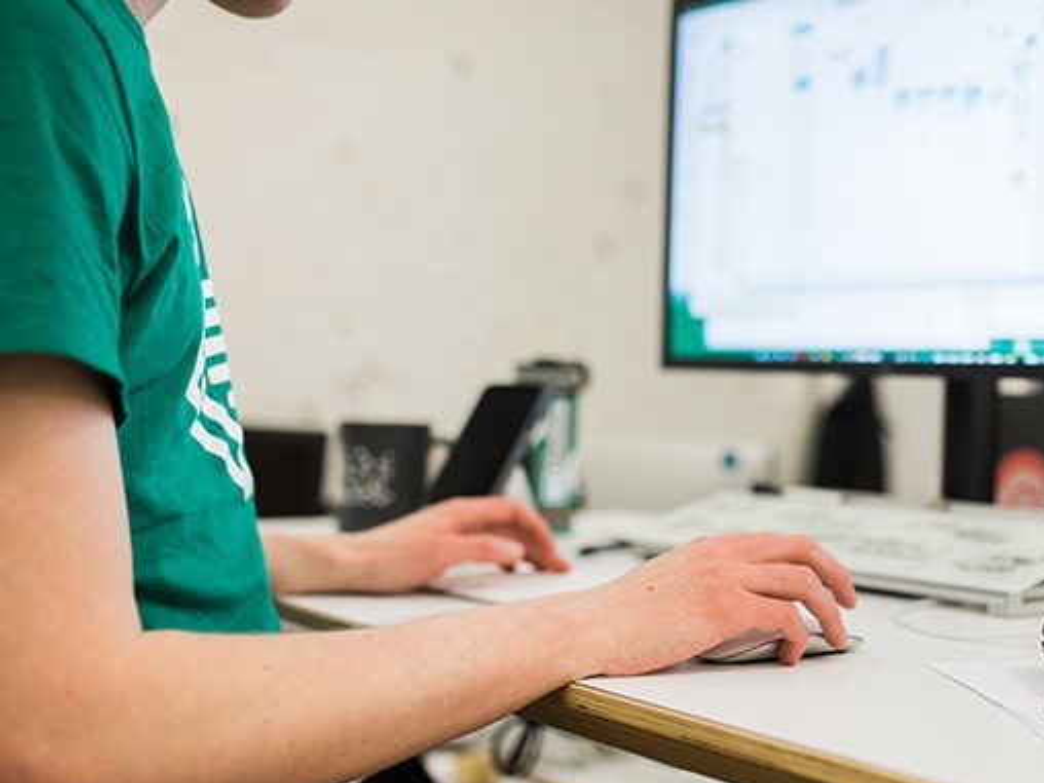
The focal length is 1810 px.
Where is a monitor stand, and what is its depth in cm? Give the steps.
Pixel: (971, 438)
Edges: (968, 500), (973, 379)
Size in the image = √((973 − 968)² + (500 − 379)²) = 121 px
Physical size ≈ 10.6 cm
Distance = focal length × physical size ÷ size in the image = 1810 × 10.6 ÷ 121 = 158.6 cm
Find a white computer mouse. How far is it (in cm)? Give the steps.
Pixel: (767, 648)
Edges: (699, 654), (862, 640)
Size in the image = √((862 − 699)² + (654 − 640)²) = 164 px
Physical size ≈ 9.8 cm
Distance = focal length × physical size ÷ size in the image = 1810 × 9.8 ÷ 164 = 108.2 cm
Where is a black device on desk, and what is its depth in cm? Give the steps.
Pixel: (490, 442)
Edges: (432, 502), (533, 385)
Size in the image = √((533 − 432)² + (502 − 385)²) = 155 px
Physical size ≈ 13.8 cm
Distance = focal length × physical size ÷ size in the image = 1810 × 13.8 ÷ 155 = 161.1 cm
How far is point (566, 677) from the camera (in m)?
1.04
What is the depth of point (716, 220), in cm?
164.6
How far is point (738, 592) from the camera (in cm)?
108.1
